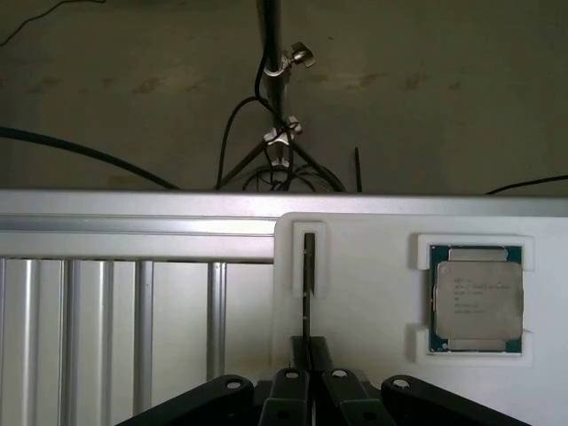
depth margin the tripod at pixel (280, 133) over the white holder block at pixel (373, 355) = 462 mm
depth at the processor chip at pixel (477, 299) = 167 mm
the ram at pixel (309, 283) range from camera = 174 mm
